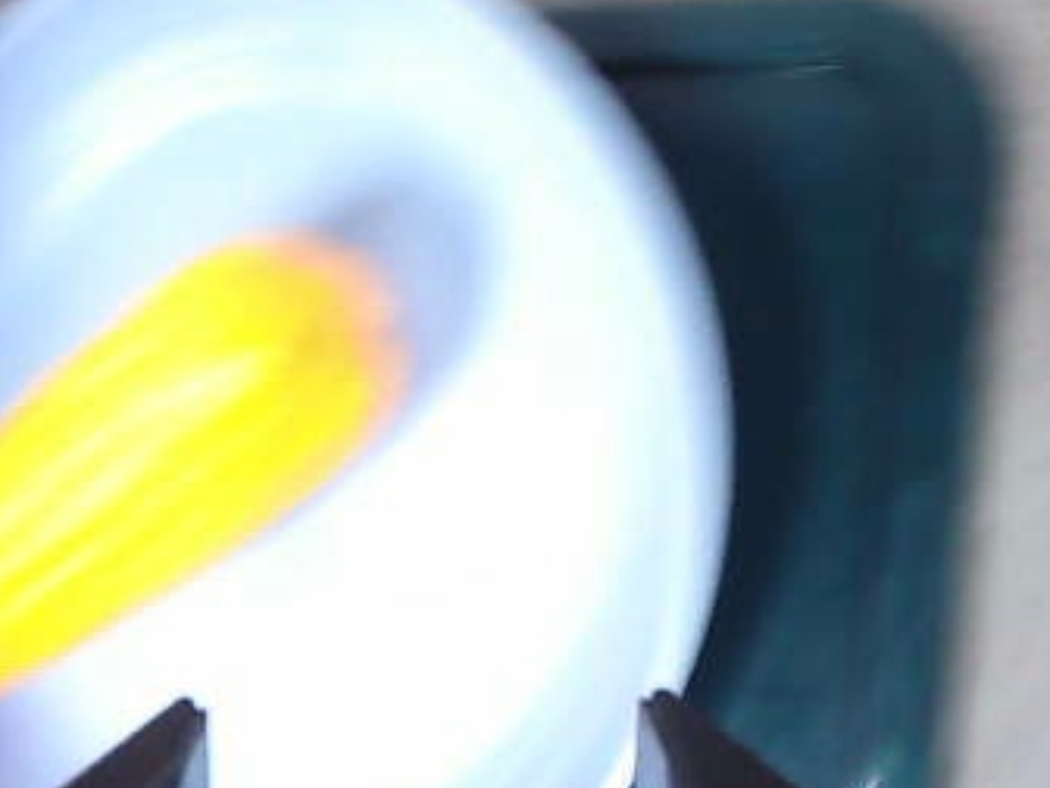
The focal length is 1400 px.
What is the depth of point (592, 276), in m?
0.239
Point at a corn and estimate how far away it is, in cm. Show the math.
Position in the image: (123, 473)
Opposite edges: (39, 385), (191, 576)
Apparent span = sqrt((191 - 39)**2 + (576 - 385)**2) = 244 px
Real span ~ 4.4 cm
Depth = focal length * real span / apparent span = 1400 * 4.4 / 244 = 25.2 cm
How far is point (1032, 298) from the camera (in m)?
0.220
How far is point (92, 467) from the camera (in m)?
0.243
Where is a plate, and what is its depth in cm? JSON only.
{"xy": [582, 408], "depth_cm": 24.4}
